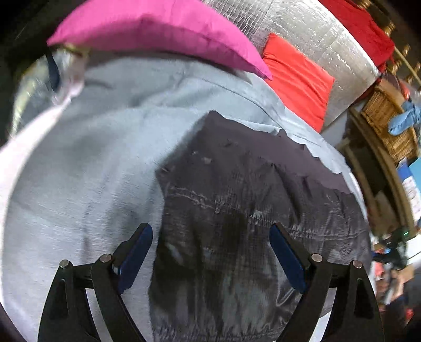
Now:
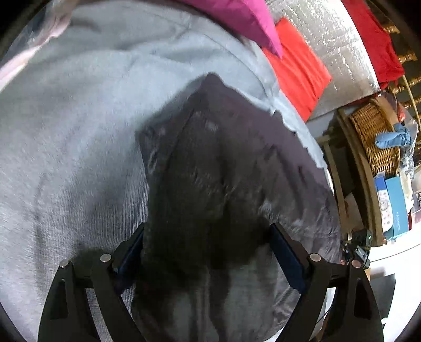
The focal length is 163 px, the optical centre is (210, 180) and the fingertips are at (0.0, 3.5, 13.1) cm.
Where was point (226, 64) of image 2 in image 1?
[225, 99]
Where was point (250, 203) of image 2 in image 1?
[241, 213]
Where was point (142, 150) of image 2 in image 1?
[160, 184]
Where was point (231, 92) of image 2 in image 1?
[231, 123]
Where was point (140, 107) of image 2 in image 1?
[157, 151]
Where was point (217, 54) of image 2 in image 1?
[214, 93]
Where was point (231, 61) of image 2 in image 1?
[228, 95]
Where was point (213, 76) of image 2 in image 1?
[213, 113]
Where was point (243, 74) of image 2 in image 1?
[243, 104]
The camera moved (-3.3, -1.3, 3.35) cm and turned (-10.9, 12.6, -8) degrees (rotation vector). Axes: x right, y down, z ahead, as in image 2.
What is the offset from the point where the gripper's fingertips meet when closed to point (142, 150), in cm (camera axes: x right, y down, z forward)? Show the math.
Same point in image 1: (160, 184)
Lens distortion: too large to triangulate
Estimated depth ≈ 11.8 cm
Right of the camera ≈ -5.3 cm
Down from the camera ≈ -2.3 cm
Offset = (right, down, depth) - fingertips = (-5.3, -2.3, 11.8) - (0.0, 3.5, 13.1) = (-5.3, -5.8, -1.3) cm
Would the fingertips close on that exact spot? no
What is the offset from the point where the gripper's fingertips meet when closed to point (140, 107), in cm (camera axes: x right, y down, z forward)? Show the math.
Same point in image 1: (157, 151)
Lens distortion: too large to triangulate
Estimated depth ≈ 12.6 cm
Right of the camera ≈ -6.2 cm
Down from the camera ≈ -6.5 cm
Offset = (right, down, depth) - fingertips = (-6.2, -6.5, 12.6) - (0.0, 3.5, 13.1) = (-6.2, -10.0, -0.5) cm
Would the fingertips close on that exact spot? no
